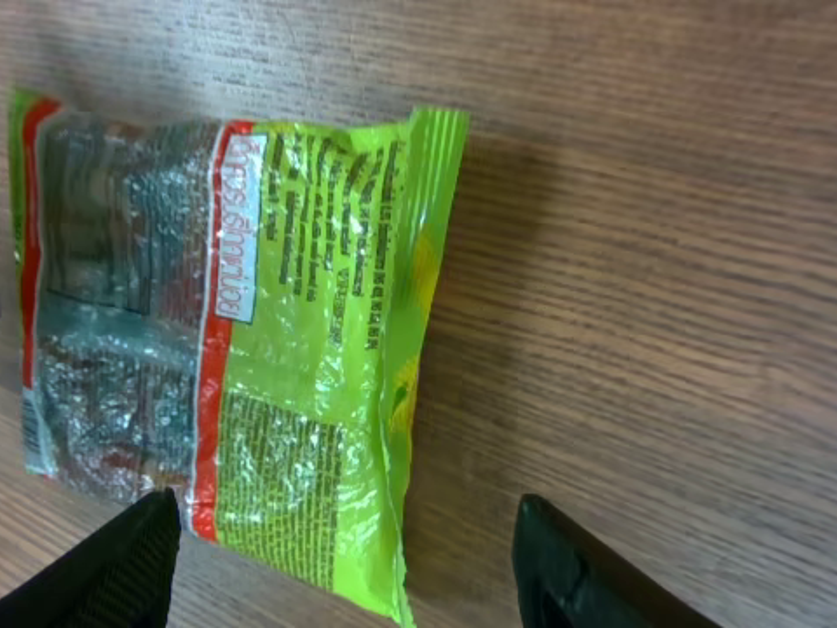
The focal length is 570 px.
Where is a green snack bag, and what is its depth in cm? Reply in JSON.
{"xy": [232, 241], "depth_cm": 14.6}
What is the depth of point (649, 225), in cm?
12.8
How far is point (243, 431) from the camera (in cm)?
15.6
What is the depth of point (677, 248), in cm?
12.7
